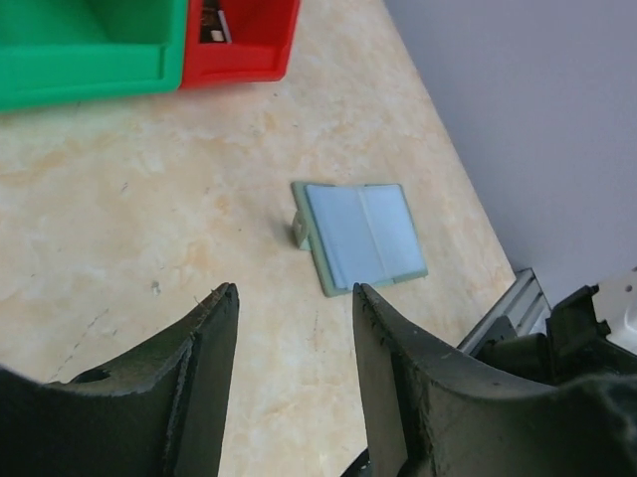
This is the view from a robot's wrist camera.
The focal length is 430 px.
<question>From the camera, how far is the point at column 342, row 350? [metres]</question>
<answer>0.345 metres</answer>
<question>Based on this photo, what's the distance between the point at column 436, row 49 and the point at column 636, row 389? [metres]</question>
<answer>0.827 metres</answer>
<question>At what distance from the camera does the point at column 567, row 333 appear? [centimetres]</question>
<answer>42.9 centimetres</answer>
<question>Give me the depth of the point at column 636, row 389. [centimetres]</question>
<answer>3.4 centimetres</answer>
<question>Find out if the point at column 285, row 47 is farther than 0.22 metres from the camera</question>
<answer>Yes</answer>
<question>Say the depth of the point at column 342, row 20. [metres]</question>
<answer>0.581 metres</answer>
